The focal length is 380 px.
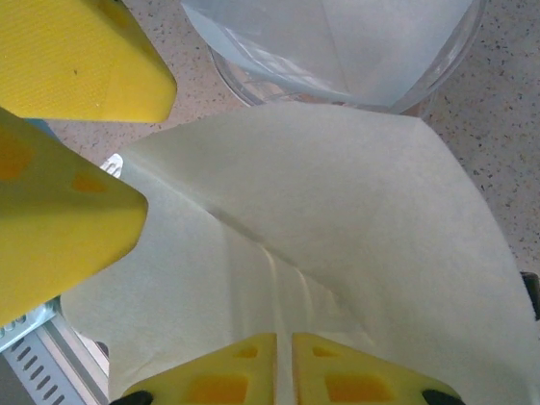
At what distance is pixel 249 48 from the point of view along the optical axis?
0.525ft

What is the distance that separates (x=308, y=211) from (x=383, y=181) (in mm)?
23

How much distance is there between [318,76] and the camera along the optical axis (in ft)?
0.643

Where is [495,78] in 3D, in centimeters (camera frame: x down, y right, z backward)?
(-9.4, 17.0, -28.0)

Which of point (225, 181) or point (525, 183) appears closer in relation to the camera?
point (225, 181)

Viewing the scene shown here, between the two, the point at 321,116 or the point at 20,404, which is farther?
the point at 20,404

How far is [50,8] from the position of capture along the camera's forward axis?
0.089 metres

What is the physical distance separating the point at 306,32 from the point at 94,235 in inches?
6.14

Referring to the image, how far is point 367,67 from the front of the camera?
0.192 metres

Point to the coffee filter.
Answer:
(355, 228)

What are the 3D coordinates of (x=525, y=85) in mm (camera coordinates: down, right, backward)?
(-87, 189, -274)

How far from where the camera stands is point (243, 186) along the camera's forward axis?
0.108m

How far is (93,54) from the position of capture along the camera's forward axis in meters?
0.103

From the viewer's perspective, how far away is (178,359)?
0.121 meters

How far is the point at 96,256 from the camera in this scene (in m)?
0.072

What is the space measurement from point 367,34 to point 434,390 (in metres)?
0.165

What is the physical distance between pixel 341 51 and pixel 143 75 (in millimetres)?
119

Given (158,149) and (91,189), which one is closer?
(91,189)
